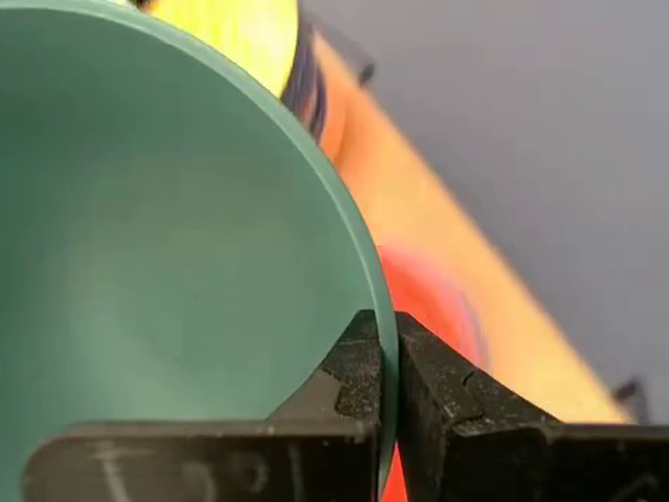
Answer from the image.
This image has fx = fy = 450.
(1) I'm trying to figure out if the green bowl @ 113,251 or point 580,214 is closer to the camera. Which?
Solution: green bowl @ 113,251
(2) Please determine whether point 514,435 is closer to the camera than point 640,296. (Y/N)
Solution: Y
(3) Please report the distance between the lens and point 659,396. Give it in centimetres. A rough figure will do. Number only.
Solution: 37
(4) Compute the depth of point 222,204 in camera coordinates. Give it in centimetres. A rough figure will do. Number only.
Solution: 12
(5) Distance of point 379,158 relative to the green bowl @ 113,251? Give it in centimetres. A rough figure will do. Number only.
Solution: 24
(6) depth from camera for point 379,158
Give it in centimetres. A rough figure will do. Number only.
Solution: 35
(7) At what distance from the camera does point 646,141 appear? Give it in centimetres. A rough figure will do. Number only.
Solution: 37
